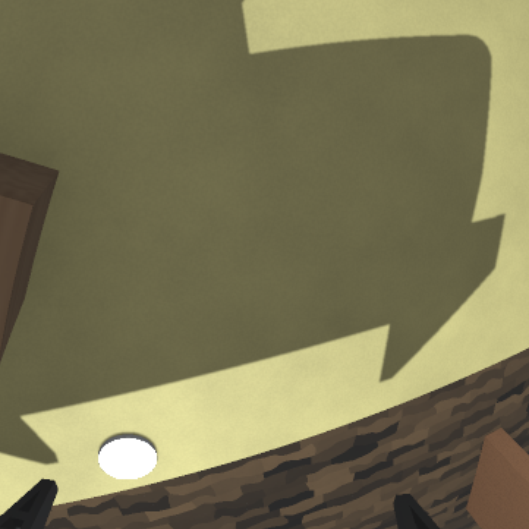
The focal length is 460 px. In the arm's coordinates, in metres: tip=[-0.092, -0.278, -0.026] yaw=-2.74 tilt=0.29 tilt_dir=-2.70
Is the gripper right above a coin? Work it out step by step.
Coin: pixel (128, 456)
Spot straight below the gripper: (206, 448)
Offset right in the picture ≈ -0.027 m
Offset up in the picture ≈ 0.003 m
Picture right, in the arm's axes = (cos(yaw), sin(yaw)) = (cos(-2.74), sin(-2.74)) = (-0.920, -0.391)
Picture up, in the arm's axes = (-sin(yaw), cos(yaw)) = (0.391, -0.920)
Move = offset right × picture right + offset up × picture up = -0.027 × (-0.920, -0.391) + 0.003 × (0.391, -0.920) = (0.026, 0.008) m
Target = tip + move = (-0.092, -0.278) + (0.026, 0.008) = (-0.066, -0.270) m
Length of the move = √(0.026² + 0.008²) = 0.027 m
Lined up (within 0.02 m)? 0.027 ≥ 0.02, so no
